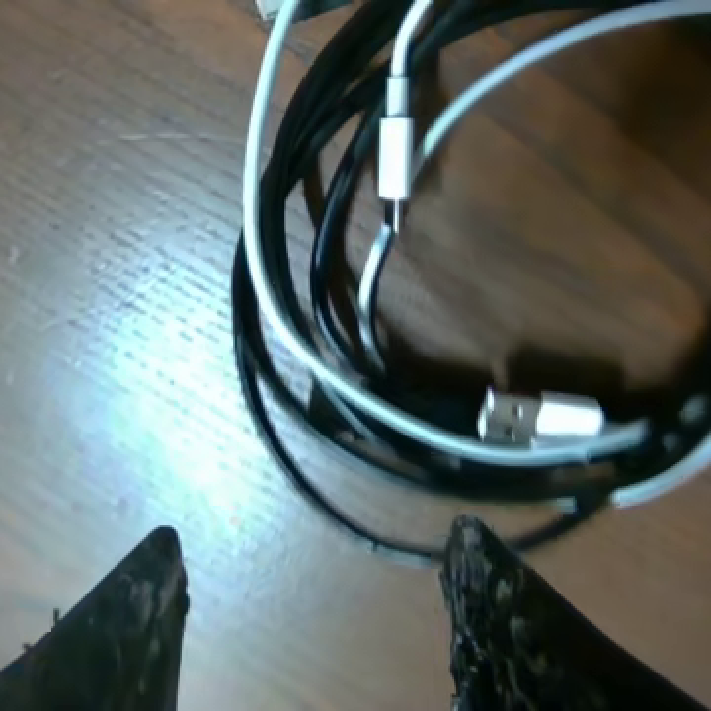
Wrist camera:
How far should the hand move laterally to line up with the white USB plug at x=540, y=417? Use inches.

2.2 to the right

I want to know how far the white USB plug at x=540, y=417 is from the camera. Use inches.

5.8

